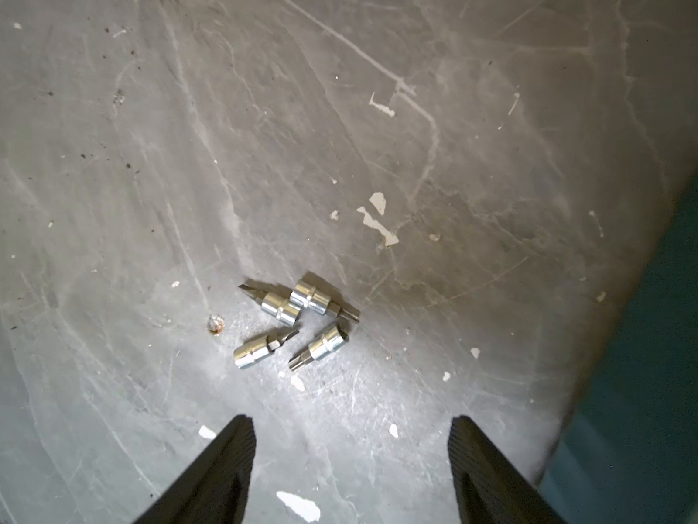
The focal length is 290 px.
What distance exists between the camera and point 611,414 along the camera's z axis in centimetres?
11.1

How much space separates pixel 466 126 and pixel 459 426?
0.112m

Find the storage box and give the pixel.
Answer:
(689,318)

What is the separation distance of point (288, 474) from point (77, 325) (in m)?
0.140

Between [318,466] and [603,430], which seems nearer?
[603,430]

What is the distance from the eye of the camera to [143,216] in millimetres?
151

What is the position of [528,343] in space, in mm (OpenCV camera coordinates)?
(85, 36, 140)

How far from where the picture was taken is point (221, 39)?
0.136m

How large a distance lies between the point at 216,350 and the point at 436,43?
0.173 m

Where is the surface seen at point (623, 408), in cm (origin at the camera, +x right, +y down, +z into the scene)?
(10.0, 5.0, 10.7)

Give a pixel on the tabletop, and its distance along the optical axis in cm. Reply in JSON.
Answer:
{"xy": [100, 180], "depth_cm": 15.1}

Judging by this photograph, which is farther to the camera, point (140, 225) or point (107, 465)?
point (107, 465)

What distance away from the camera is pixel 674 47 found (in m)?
0.120

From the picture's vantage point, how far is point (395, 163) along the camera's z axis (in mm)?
136

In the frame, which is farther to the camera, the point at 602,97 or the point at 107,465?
the point at 107,465

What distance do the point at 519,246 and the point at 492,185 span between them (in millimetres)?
29

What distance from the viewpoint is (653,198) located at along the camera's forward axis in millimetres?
127

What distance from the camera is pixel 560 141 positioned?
0.420 feet

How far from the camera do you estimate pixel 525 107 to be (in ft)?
0.419
